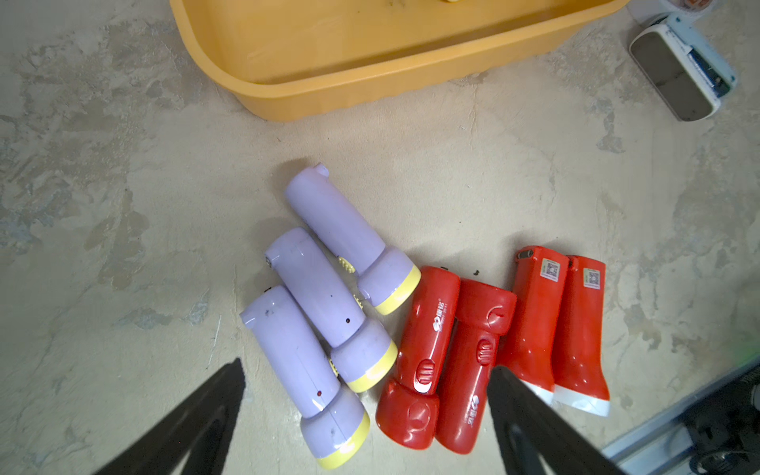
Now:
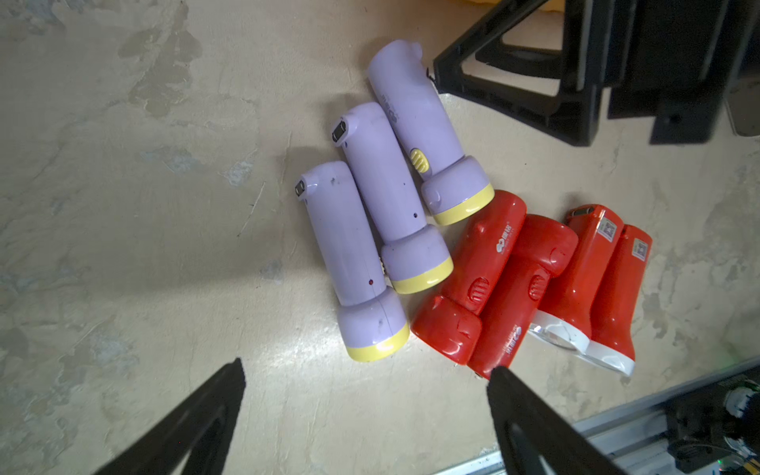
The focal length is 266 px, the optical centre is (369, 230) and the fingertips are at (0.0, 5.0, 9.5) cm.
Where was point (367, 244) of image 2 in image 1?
[311, 357]
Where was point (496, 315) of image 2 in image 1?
[452, 388]
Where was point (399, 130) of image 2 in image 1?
[323, 242]
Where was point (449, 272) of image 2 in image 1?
[394, 361]
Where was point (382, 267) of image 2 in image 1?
[334, 371]
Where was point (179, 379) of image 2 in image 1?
out of view
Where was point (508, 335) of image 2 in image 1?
[466, 407]
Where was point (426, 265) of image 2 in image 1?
[366, 366]
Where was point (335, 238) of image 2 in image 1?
[280, 362]
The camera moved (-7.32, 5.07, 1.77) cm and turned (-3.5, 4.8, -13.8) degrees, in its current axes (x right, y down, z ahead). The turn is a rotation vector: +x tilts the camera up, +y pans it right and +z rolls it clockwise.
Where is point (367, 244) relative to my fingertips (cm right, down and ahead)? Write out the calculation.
In image 1: (311, 357)
Lens distortion: small
Corrected for the turn = (311, 357) rotated by (3.5, -4.8, 13.8) degrees = (262, 321)
Shift in x = 262 − 367 = -105 px
Pixels from centre = 262 − 369 = -107 px
Depth = (focal length × move right − pixels from centre × move ahead) ÷ shift = (266 × (-7.32) − (-107) × 1.77) ÷ (-105) = (-1947.12 − (-189.39)) ÷ (-105) = -1757.73 ÷ (-105) = 16.7 cm
Right of the camera = (x − centre x) × depth ÷ focal length = (367 − 369) × 16.7 ÷ 266 = -0.1 cm
Down from the camera = (y − centre y) × depth ÷ focal length = (244 − 230) × 16.7 ÷ 266 = 0.9 cm
Offset = (right, down, depth) − fingertips = (-0.1, 0.9, 16.7) − (0.0, 5.0, 9.5) = (-0.1, -4.1, 7.2) cm
Between the fingers? no
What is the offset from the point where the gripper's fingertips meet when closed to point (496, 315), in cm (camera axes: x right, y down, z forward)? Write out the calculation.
In image 1: (452, 388)
Lens distortion: small
Corrected for the turn = (452, 388) rotated by (3.5, -4.8, 13.8) degrees = (390, 376)
Shift in x = 390 − 496 = -106 px
Pixels from centre = 390 − 369 = 21 px
Depth = (focal length × move right − pixels from centre × move ahead) ÷ shift = (266 × (-7.32) − 21 × 1.77) ÷ (-106) = (-1947.12 − 37.17) ÷ (-106) = -1984.29 ÷ (-106) = 18.7 cm
Right of the camera ≈ 9.1 cm
Down from the camera ≈ 5.6 cm
Offset = (right, down, depth) − fingertips = (9.1, 5.6, 18.7) − (0.0, 5.0, 9.5) = (9.1, 0.6, 9.2) cm
Between the fingers? no
